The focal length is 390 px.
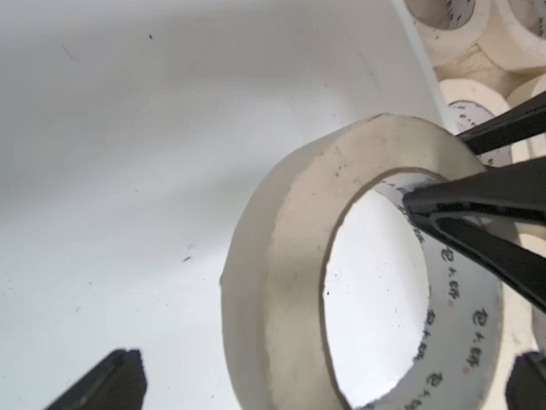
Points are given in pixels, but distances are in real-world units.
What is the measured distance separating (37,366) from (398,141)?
0.783 feet

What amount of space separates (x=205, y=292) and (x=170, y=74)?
13.9 cm

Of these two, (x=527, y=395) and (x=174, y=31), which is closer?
(x=527, y=395)

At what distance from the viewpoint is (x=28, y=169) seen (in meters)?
0.26

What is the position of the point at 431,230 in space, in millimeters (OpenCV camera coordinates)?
(61, 9, 145)

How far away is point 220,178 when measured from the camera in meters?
0.28

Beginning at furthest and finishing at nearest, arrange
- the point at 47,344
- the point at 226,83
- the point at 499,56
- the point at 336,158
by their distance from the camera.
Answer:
the point at 499,56 > the point at 226,83 > the point at 47,344 > the point at 336,158

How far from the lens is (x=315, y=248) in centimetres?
10.8

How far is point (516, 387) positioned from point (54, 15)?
12.08 inches

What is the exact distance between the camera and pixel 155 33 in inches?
10.86

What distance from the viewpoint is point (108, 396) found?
9.3cm

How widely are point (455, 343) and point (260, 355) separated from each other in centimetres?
8.9

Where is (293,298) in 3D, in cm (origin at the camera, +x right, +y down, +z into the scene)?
(0.6, 2.2, 10.5)

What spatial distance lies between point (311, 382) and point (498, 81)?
13.32 inches

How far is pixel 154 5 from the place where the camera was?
0.28 meters

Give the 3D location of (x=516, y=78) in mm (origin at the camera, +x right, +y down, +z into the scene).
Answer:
(234, -114, 334)

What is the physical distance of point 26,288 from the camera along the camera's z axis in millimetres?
256

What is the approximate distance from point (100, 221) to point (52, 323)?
0.06 m

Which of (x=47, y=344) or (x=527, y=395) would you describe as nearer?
(x=527, y=395)

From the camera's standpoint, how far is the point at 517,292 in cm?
12.8

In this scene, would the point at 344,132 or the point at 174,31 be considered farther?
the point at 174,31

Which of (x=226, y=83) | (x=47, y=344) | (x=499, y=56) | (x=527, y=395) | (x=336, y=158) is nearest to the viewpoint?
(x=527, y=395)

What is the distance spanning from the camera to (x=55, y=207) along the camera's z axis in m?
0.26
